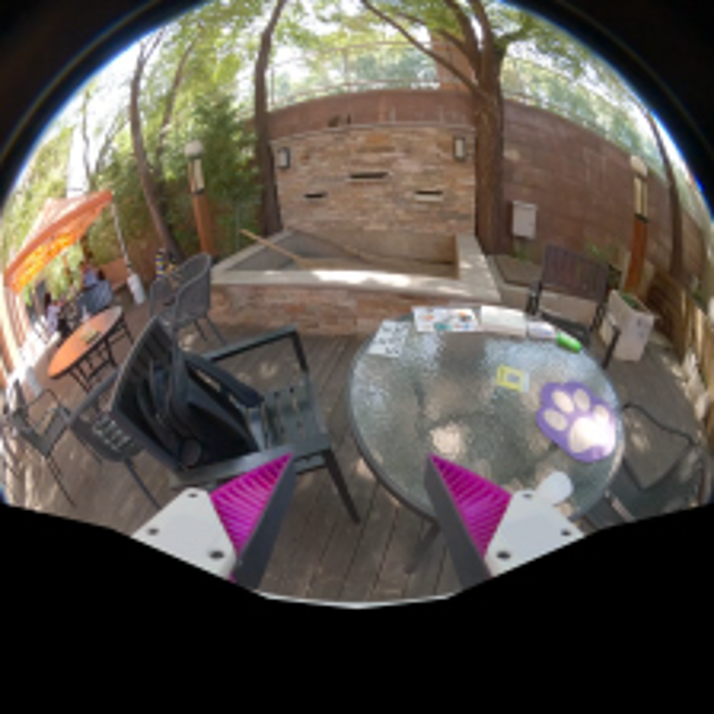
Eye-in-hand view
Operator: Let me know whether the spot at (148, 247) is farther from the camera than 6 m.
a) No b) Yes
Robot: a) No
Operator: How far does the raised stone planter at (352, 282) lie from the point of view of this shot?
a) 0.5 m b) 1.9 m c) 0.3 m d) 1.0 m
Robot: b) 1.9 m
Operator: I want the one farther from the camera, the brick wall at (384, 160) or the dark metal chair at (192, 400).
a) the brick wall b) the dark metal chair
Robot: a) the brick wall
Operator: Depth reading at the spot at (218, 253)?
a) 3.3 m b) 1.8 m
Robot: a) 3.3 m
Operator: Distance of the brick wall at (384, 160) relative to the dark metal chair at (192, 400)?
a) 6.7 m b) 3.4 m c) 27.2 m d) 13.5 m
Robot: b) 3.4 m
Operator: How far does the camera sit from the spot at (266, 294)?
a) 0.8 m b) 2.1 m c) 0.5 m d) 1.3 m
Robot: b) 2.1 m
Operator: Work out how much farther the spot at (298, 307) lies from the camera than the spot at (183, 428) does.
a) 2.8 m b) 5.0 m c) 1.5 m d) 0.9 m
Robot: c) 1.5 m
